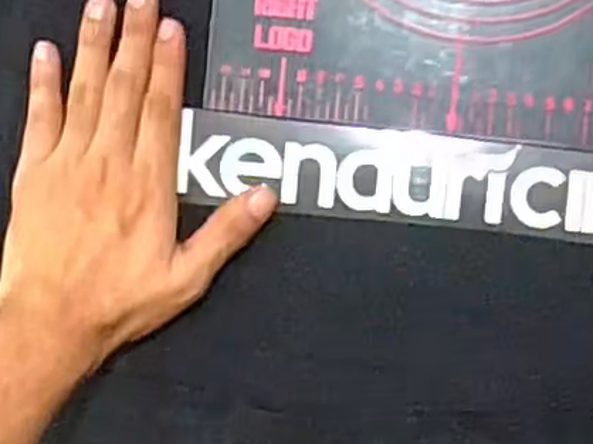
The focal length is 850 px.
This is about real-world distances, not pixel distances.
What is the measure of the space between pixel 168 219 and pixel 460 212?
0.497 ft

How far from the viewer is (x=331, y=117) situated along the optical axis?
449 mm

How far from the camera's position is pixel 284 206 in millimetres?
454

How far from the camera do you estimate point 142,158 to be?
0.437 metres

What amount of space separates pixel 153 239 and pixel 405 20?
0.557 ft

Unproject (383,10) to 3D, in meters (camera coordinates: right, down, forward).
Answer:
(0.045, -0.109, 0.441)

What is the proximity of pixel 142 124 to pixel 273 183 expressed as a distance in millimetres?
72

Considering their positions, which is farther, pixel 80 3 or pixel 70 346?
pixel 80 3

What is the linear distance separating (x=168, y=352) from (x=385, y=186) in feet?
0.487

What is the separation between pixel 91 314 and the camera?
420mm

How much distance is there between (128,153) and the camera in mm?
437

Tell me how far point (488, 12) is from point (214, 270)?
0.635 ft

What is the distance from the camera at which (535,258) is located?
0.448 metres

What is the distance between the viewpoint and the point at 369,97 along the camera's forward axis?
1.462 feet

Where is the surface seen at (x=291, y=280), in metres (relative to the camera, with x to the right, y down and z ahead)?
(-0.002, 0.031, 0.459)

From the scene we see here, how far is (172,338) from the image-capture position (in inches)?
18.47

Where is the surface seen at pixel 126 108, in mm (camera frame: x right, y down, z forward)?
(-85, -57, 441)

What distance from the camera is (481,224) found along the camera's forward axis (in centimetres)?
44.7

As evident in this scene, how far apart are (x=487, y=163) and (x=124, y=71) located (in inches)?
7.58

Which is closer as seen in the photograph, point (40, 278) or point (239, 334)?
point (40, 278)
